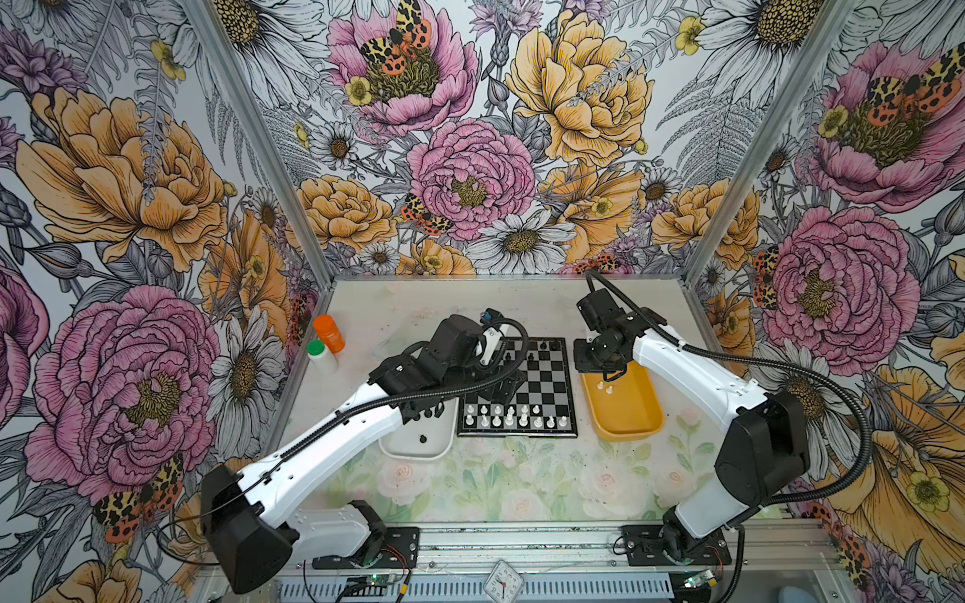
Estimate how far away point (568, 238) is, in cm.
117.7
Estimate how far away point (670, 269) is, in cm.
128.7
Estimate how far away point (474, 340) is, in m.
0.564
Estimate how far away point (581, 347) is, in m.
0.791
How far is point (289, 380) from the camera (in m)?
1.055
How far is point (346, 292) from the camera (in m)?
1.222
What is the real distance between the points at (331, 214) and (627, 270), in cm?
95.1
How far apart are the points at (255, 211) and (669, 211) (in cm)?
110.0
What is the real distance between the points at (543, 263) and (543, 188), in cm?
27.7
